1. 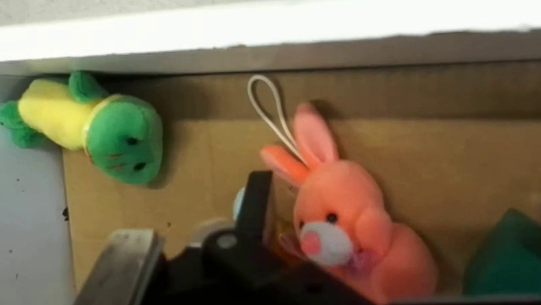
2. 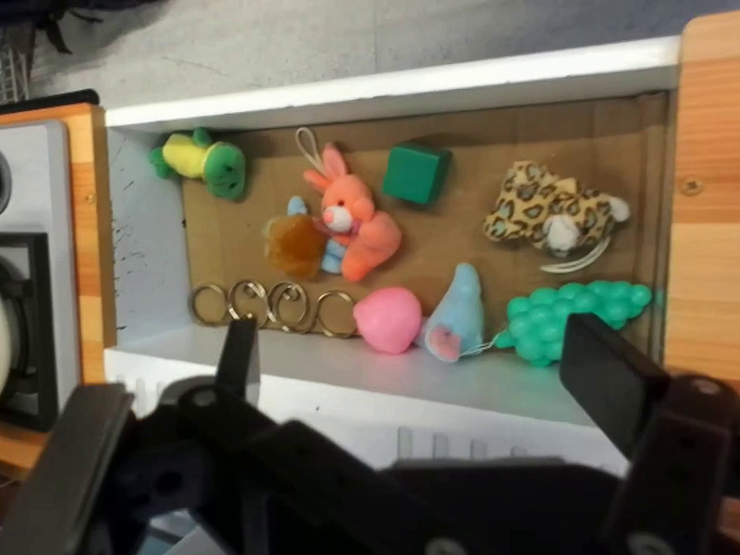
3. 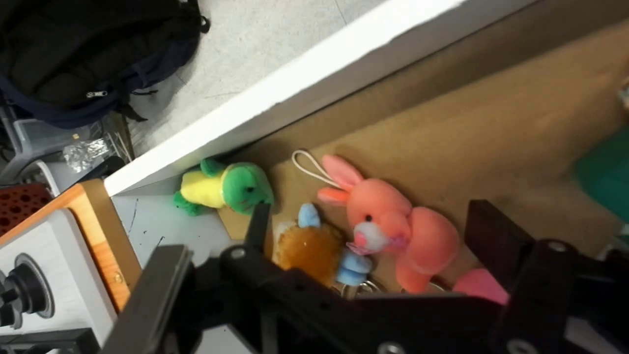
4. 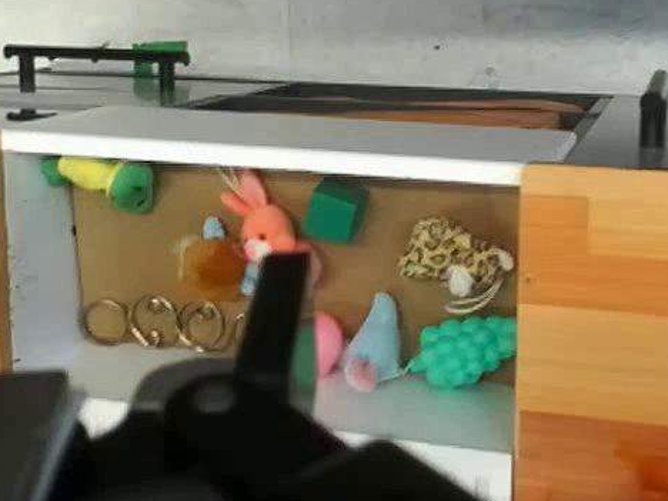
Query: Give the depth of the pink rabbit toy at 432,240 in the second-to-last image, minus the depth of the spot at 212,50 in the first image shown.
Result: 3.7 cm
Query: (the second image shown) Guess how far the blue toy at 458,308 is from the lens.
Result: 35.0 cm
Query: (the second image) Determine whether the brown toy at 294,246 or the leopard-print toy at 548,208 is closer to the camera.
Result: the leopard-print toy
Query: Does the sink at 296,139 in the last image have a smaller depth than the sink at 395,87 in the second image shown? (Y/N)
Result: N
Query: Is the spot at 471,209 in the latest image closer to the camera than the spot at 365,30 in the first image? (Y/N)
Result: N
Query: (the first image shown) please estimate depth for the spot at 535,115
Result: 16.2 cm
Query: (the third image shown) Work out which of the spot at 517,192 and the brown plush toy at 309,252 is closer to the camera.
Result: the spot at 517,192
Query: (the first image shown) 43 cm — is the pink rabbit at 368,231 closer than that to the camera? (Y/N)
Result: Y
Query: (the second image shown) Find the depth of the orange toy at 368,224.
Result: 35.5 cm
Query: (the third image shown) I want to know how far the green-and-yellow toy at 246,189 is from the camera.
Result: 23.3 cm
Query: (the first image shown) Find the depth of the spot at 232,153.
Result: 22.6 cm
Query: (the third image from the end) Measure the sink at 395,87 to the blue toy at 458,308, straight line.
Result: 13.7 cm
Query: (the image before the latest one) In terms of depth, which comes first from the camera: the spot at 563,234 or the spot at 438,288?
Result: the spot at 563,234
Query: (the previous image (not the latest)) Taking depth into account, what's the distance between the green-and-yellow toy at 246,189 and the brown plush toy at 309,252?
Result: 5.8 cm
